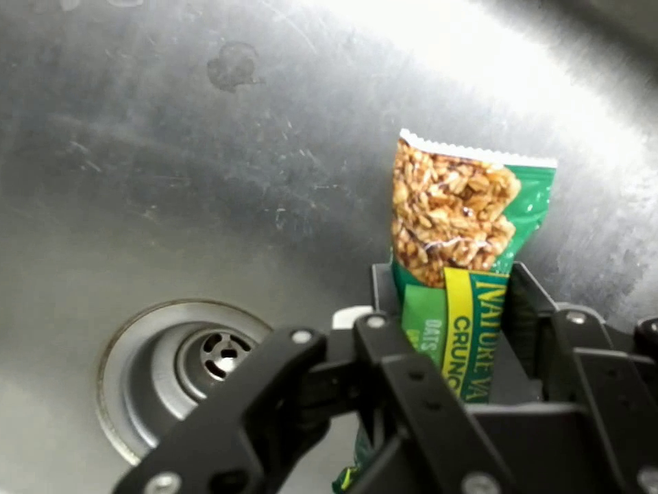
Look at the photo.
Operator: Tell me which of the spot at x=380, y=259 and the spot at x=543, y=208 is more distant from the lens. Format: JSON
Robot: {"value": "spot at x=380, y=259"}
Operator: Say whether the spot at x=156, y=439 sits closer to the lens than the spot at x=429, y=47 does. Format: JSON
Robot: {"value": false}
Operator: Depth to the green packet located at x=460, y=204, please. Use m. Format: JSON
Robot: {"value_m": 0.146}
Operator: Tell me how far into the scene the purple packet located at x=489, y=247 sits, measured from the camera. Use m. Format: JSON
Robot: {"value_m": null}
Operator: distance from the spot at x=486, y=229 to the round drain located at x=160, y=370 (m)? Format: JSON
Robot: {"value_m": 0.238}
